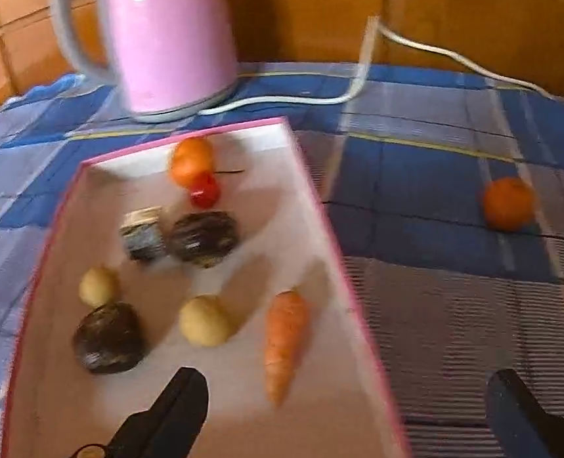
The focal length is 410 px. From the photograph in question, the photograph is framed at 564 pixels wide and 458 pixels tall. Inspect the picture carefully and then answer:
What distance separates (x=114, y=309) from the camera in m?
0.20

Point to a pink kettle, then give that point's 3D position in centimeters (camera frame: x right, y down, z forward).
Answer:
(169,14), at (-12.1, -21.8, 35.8)

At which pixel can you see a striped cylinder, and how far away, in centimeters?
[144, 233], 23.7 centimeters

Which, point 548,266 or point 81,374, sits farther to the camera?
point 548,266

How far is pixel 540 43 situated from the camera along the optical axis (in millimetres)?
429

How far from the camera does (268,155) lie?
1.103 feet

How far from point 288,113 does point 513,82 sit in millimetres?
293

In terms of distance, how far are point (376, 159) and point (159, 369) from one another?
23.7 cm

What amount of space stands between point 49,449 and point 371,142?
1.103ft

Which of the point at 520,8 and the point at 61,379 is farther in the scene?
the point at 520,8

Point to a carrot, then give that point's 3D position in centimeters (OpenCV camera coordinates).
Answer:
(285, 338), at (0.1, 5.1, 18.4)

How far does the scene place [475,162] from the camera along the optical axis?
324 mm

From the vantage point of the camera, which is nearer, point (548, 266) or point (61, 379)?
point (61, 379)

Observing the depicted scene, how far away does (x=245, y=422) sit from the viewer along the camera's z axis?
6.64 inches

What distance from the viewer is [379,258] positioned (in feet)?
0.80

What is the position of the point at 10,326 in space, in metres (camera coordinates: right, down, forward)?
(-0.192, 0.061, 0.228)

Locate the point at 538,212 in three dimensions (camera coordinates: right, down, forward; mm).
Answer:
(199, -16, 270)

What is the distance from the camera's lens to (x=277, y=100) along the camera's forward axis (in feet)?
1.38

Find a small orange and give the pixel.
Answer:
(192,159)

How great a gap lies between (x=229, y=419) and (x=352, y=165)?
0.22m

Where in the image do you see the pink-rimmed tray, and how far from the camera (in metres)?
[245, 437], 0.163 metres

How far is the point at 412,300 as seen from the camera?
0.707ft
